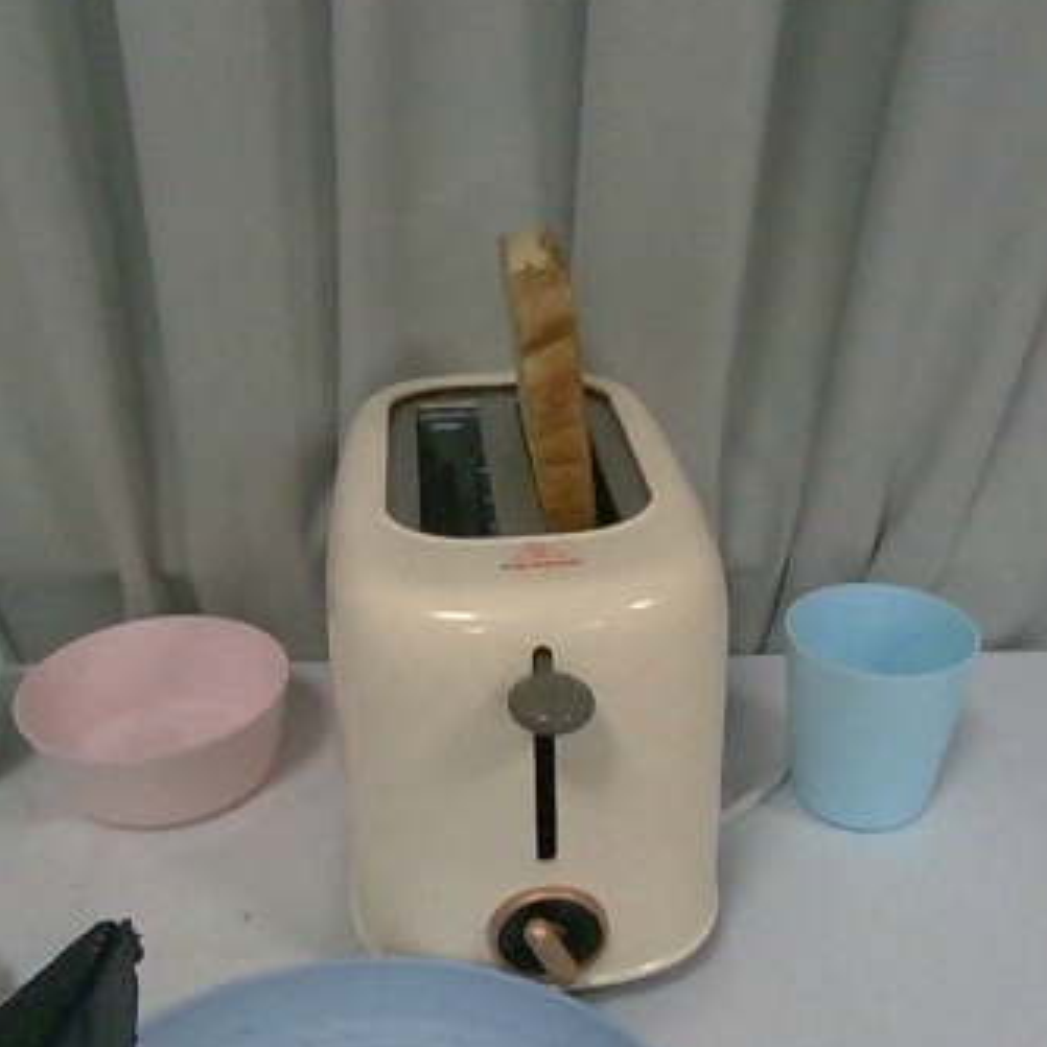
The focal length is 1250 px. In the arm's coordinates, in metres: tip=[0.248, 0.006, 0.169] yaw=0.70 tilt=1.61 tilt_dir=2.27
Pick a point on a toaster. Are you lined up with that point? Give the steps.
Toaster: pixel (528, 666)
Where the gripper would land if it went straight down: below the image
Offset right in the image ≈ -0.003 m
Offset up in the image ≈ 0.240 m
Image right, in the arm's axes = (cos(yaw), sin(yaw)) = (cos(0.70), sin(0.70)) = (0.765, 0.644)
Image up, in the arm's axes = (-sin(yaw), cos(yaw)) = (-0.644, 0.765)
Move = offset right * image right + offset up * image up = -0.003 * (0.765, 0.644) + 0.240 * (-0.644, 0.765) = (-0.157, 0.182) m
New position = tip + move = (0.248, 0.006) + (-0.157, 0.182) = (0.091, 0.188) m
Length of the move = sqrt((-0.157)^2 + 0.182^2) = 0.240 m
Lined up (within 0.02 m)? 0.240 >= 0.02, so no
